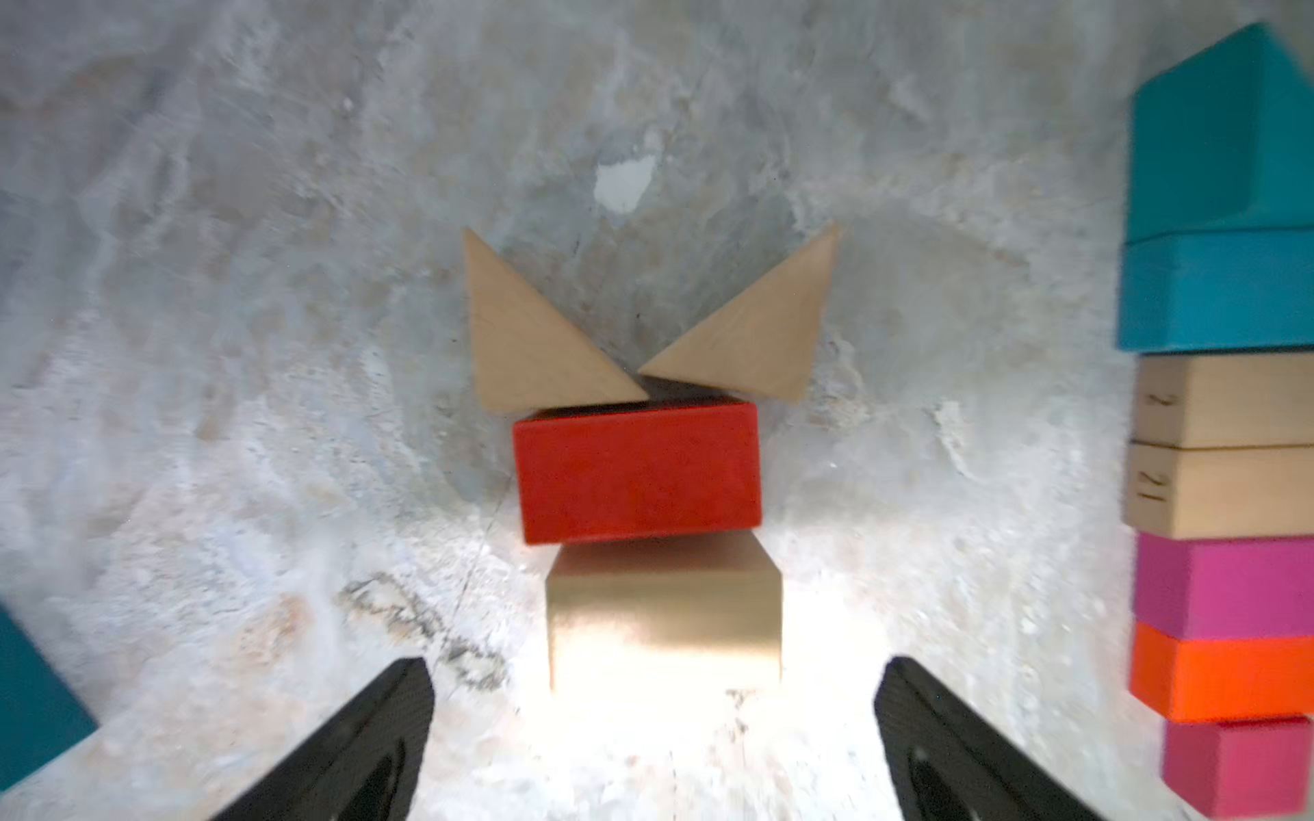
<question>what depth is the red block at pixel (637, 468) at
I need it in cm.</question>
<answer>Its depth is about 11.2cm.</answer>
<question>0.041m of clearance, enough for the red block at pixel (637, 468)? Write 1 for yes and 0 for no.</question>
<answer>1</answer>
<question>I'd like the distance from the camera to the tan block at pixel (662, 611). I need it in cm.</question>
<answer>That's 11.7cm.</answer>
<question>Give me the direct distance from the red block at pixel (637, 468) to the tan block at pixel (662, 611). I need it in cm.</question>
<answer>That's roughly 3.5cm.</answer>
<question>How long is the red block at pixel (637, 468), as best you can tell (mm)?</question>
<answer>My estimate is 59mm.</answer>
